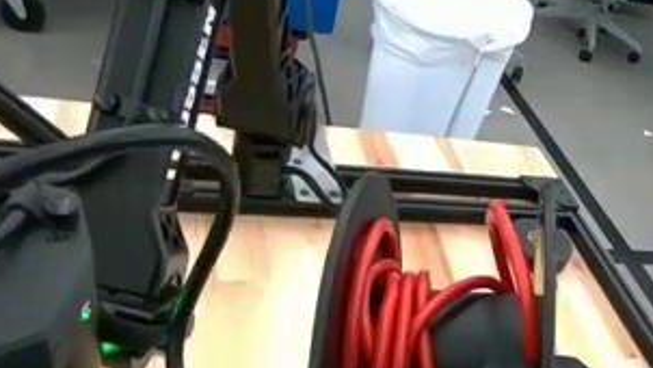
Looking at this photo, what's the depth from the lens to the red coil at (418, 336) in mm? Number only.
118
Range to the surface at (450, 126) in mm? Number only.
2017
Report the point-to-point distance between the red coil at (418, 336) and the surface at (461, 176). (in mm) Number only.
733
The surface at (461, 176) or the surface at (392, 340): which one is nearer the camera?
surface at (392, 340)
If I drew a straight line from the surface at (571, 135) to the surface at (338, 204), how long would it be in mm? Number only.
2285
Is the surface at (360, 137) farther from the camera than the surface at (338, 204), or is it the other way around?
surface at (360, 137)
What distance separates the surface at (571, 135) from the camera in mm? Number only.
2779
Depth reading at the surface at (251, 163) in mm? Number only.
709
